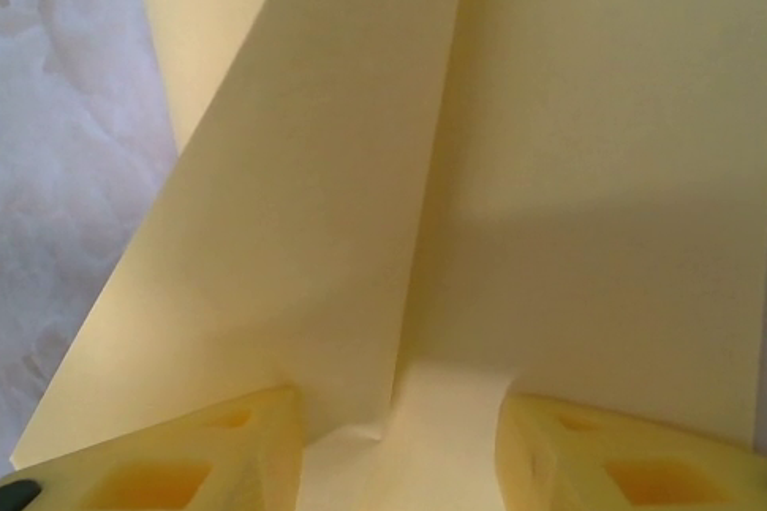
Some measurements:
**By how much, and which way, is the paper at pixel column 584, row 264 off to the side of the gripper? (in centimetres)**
right by 2.1 centimetres

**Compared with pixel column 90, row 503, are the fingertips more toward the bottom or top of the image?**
top

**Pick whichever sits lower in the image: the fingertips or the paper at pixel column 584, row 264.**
the fingertips

